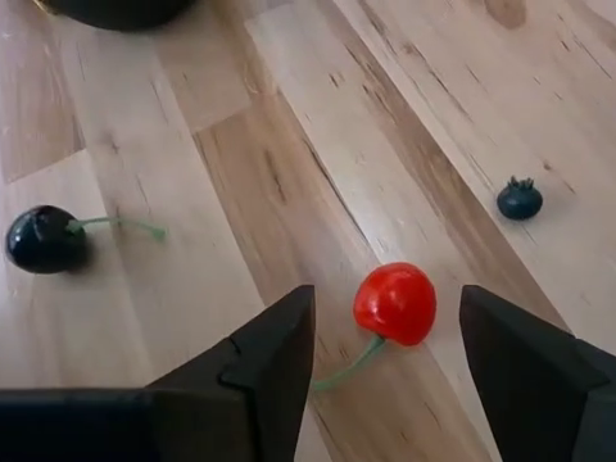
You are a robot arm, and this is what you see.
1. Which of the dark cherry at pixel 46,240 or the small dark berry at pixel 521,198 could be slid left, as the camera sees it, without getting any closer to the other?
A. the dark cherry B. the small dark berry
A
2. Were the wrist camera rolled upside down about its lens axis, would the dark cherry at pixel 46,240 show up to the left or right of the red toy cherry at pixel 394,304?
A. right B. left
A
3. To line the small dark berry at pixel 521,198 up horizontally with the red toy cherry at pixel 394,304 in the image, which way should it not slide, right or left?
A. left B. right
B
